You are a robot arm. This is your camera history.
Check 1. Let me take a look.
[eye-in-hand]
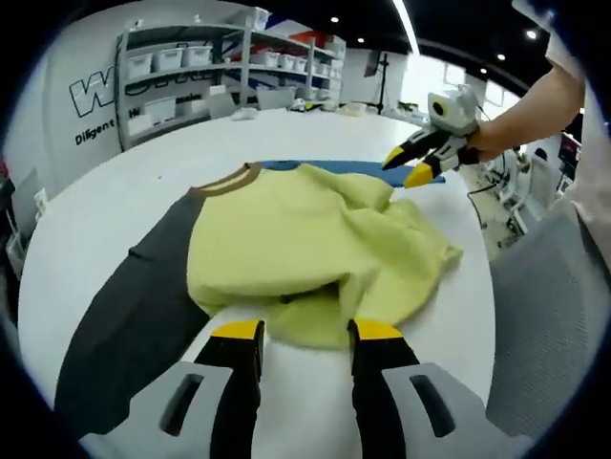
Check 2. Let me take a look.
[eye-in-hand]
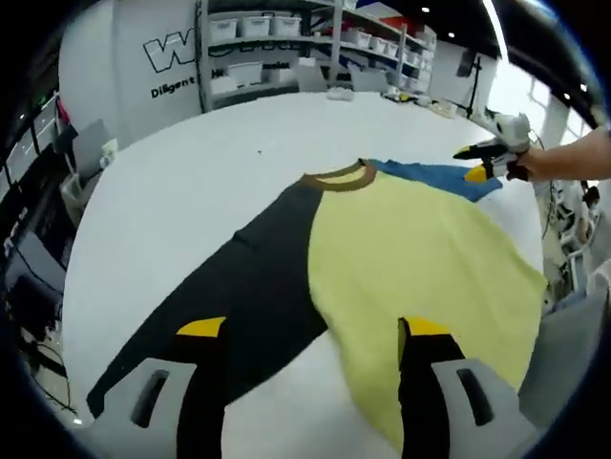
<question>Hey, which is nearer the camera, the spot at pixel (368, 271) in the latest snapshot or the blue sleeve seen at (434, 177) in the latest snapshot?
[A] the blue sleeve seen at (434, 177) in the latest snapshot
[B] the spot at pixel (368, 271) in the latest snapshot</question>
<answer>B</answer>
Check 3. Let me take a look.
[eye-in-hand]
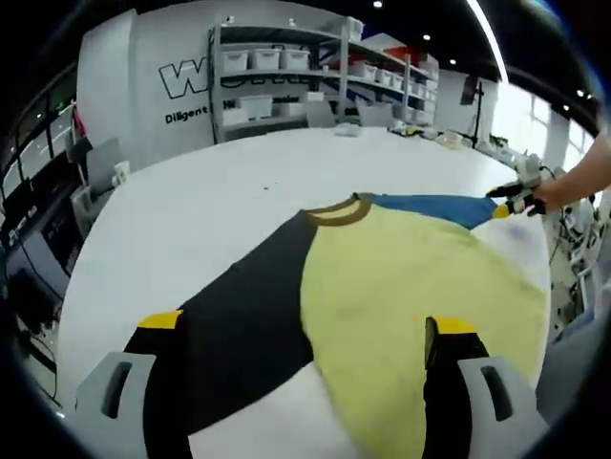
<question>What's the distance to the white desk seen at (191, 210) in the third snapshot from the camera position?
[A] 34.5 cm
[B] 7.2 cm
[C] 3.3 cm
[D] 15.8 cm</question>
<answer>A</answer>
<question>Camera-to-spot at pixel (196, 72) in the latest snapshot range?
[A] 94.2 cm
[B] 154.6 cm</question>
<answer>B</answer>
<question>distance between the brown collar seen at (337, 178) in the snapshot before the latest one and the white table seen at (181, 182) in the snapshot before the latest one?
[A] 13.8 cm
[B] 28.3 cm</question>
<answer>B</answer>
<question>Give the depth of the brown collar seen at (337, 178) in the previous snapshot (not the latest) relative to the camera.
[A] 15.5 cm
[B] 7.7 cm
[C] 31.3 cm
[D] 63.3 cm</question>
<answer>C</answer>
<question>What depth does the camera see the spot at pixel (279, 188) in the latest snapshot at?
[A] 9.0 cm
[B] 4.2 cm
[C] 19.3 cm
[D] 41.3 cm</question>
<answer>D</answer>
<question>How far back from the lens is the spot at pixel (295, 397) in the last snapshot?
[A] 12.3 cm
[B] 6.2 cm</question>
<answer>A</answer>
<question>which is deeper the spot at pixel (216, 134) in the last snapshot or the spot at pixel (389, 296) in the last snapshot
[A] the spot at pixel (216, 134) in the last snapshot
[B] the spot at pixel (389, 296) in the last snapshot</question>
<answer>A</answer>
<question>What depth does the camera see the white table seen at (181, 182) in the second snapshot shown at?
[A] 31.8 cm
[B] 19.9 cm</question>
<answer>A</answer>
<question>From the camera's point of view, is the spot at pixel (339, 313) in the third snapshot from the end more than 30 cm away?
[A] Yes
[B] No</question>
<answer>B</answer>
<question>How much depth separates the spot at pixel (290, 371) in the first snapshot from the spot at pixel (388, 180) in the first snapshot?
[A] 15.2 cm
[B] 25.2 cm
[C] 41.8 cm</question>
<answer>B</answer>
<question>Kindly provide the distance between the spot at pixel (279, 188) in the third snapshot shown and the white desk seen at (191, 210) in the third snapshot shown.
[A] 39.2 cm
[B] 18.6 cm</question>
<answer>B</answer>
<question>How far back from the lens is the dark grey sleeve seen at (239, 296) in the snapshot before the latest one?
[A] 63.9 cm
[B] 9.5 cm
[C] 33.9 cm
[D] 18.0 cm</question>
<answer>D</answer>
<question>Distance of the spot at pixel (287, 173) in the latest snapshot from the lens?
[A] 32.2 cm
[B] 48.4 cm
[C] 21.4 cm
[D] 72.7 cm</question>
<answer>B</answer>
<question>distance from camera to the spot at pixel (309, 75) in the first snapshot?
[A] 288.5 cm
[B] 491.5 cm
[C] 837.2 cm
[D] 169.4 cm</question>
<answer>A</answer>
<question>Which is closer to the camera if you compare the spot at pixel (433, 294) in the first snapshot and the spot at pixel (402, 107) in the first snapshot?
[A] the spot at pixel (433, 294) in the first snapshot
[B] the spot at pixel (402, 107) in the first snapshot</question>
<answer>A</answer>
